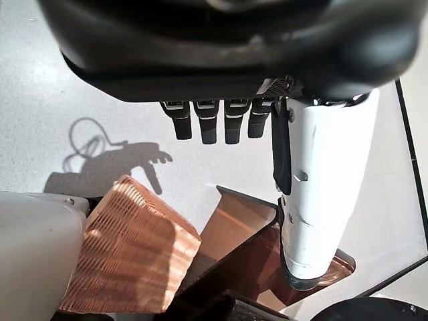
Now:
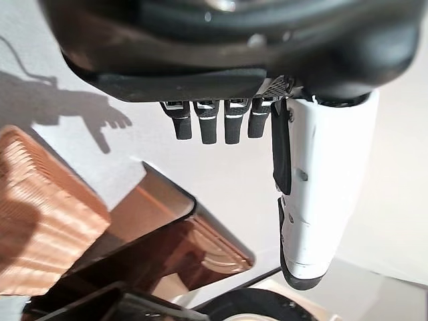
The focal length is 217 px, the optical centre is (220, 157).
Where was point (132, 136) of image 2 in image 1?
[205, 166]
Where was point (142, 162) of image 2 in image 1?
[216, 187]
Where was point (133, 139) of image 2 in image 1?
[205, 169]
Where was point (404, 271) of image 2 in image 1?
out of view
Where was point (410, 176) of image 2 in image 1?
out of view
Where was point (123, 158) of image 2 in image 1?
[201, 186]
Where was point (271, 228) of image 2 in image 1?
[359, 235]
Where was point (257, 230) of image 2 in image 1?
[343, 239]
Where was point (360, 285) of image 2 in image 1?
out of view
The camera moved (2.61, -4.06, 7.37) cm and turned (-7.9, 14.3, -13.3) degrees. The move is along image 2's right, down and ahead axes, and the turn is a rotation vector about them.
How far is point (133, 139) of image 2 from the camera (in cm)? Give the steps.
In image 1: (205, 169)
Lens distortion: small
With the camera's turn undone = (205, 169) rotated by (7.9, -14.3, 13.3) degrees = (150, 128)
Shift in x = 150 - 133 = 17 px
Pixels from centre = 150 - 220 = -70 px
Depth = (focal length * move right - pixels from centre * move ahead) / shift = (217 * 2.61 - (-70) * 7.37) / 17 = (566.37 - (-515.9)) / 17 = 1082.27 / 17 = 63.7 cm
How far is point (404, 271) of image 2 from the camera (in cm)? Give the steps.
In image 1: out of view, so can't triangulate
Estimated depth: about 130.6 cm
